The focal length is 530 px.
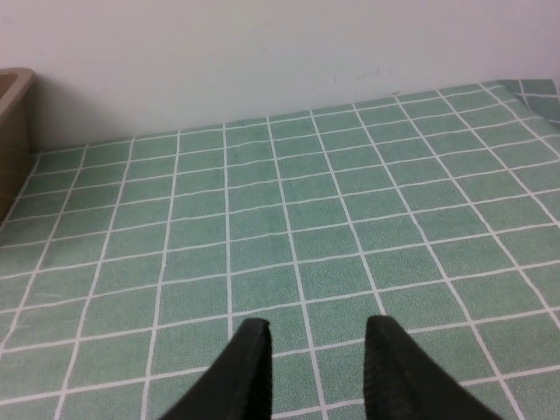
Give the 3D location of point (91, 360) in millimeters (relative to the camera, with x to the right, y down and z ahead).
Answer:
(-113, 90, 322)

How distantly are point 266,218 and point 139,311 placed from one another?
0.408 feet

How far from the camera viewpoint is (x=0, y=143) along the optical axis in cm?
45.9

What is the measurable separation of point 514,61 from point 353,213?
312 millimetres

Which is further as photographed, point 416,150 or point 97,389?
point 416,150

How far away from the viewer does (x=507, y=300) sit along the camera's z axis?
31.9 centimetres

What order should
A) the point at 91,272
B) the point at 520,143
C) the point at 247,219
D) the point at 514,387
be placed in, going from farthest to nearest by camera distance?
the point at 520,143 → the point at 247,219 → the point at 91,272 → the point at 514,387

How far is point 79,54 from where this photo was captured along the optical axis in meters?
0.533

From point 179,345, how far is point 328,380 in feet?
0.312

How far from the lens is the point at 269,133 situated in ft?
1.809

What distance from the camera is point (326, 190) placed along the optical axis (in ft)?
1.472

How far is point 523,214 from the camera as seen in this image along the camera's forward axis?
1.274 feet

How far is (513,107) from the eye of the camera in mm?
535

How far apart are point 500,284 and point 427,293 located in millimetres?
46

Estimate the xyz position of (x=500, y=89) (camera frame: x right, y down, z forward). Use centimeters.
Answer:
(24.0, -13.1, 57.3)

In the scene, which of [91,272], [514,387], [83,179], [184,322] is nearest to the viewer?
[514,387]

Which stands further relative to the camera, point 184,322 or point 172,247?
point 172,247

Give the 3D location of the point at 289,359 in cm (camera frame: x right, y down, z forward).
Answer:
(0.6, 8.5, 30.1)

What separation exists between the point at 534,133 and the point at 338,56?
0.210 m

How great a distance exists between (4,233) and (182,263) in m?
0.170

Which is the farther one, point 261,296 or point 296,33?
point 296,33

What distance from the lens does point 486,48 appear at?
57.2cm

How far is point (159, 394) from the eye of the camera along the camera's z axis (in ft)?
0.964
